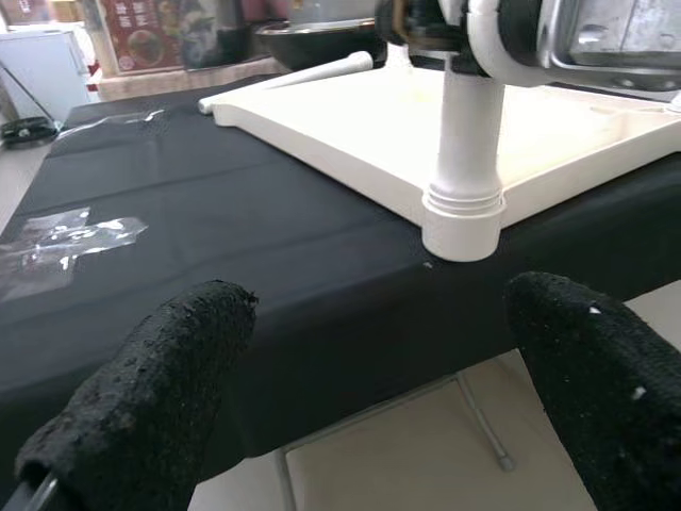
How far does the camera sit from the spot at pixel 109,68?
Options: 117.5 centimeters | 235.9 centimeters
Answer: 117.5 centimeters
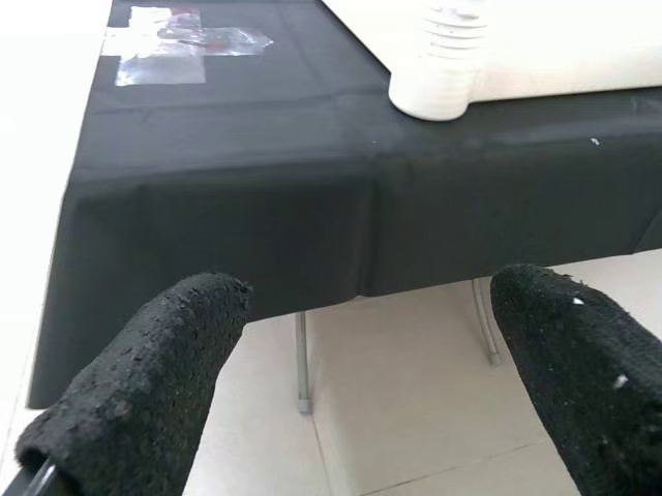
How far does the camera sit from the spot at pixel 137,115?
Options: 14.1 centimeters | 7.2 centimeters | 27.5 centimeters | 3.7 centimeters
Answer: 27.5 centimeters
